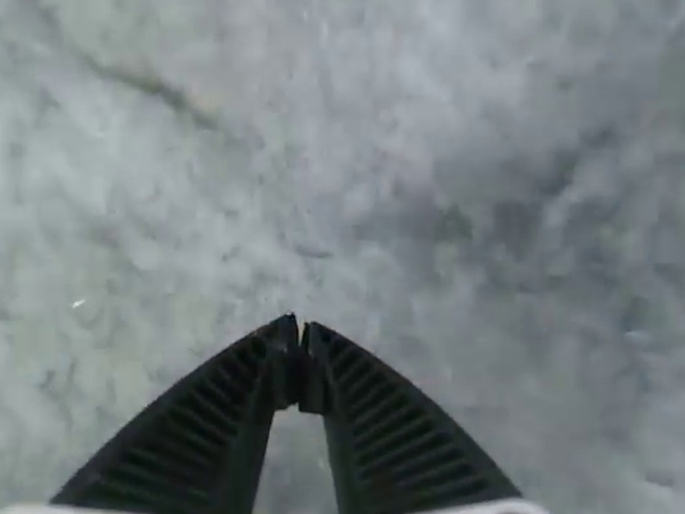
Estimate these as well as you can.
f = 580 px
> Farther one, point (270,260) or point (203,477)?
A: point (270,260) B: point (203,477)
A
> What's the distance from my viewpoint to point (569,155)?
A: 17.8 cm B: 8.6 cm C: 36.8 cm
A
> Measure how far point (361,141) and point (281,494) are from each other.
A: 22.4 cm B: 42.3 cm C: 11.9 cm D: 80.0 cm
C
> what depth is point (605,88) at
A: 9.8 cm B: 5.5 cm C: 17.5 cm D: 3.1 cm
C
> how about point (281,494), is it farther than 10 cm from the camera
A: No B: Yes
B
> So how far is point (270,260) from point (203,477)?
A: 9.8 cm B: 40.0 cm C: 15.7 cm D: 25.0 cm
A
> Estimate how far from the lens point (361,141) is.
A: 8.8 cm B: 4.4 cm C: 17.3 cm
C
> Say the depth of point (648,132).
A: 35.1 cm B: 17.9 cm
B
